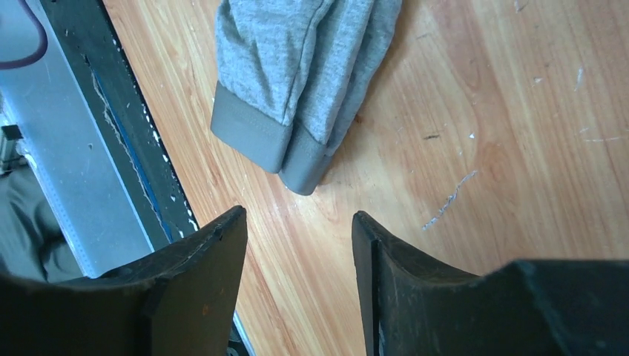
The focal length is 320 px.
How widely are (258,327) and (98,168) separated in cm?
30.7

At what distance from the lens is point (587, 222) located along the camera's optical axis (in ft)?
0.40

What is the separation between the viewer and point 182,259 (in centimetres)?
8.8

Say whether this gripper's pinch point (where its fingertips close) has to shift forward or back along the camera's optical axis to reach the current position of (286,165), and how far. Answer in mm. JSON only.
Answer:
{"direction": "forward", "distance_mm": 25}

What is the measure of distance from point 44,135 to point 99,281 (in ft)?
2.04

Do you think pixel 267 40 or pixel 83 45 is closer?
pixel 267 40

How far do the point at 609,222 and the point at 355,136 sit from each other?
0.362ft

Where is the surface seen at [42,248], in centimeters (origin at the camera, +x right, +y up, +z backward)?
(-63.8, -17.3, -74.8)

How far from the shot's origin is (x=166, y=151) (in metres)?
0.31

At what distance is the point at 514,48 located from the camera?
119 millimetres

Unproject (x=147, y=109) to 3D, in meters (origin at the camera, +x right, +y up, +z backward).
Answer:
(-0.159, 0.065, -0.306)

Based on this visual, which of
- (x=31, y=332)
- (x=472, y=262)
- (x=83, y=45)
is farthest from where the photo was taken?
(x=83, y=45)

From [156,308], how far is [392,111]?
5.13 inches

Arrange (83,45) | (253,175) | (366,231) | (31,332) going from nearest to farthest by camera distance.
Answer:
(31,332)
(366,231)
(253,175)
(83,45)

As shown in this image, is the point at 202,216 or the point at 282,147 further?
the point at 202,216

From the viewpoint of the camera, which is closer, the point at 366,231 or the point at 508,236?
the point at 366,231

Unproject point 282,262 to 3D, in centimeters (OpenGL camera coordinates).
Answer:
(-2.2, -6.6, -24.6)

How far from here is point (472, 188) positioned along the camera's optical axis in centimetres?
14.4

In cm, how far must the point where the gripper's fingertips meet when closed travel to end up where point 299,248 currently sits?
8.7

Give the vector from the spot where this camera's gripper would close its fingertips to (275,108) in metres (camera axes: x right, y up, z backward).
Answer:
(-0.012, 0.051, -0.009)

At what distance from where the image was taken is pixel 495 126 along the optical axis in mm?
131

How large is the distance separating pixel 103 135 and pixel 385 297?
0.41 meters

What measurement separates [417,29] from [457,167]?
0.06 m

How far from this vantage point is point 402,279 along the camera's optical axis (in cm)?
6.5

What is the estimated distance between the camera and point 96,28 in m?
0.32

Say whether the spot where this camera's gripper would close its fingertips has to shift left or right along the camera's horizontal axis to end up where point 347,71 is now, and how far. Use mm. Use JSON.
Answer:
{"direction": "right", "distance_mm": 22}

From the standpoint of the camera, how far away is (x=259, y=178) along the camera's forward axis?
0.23 m
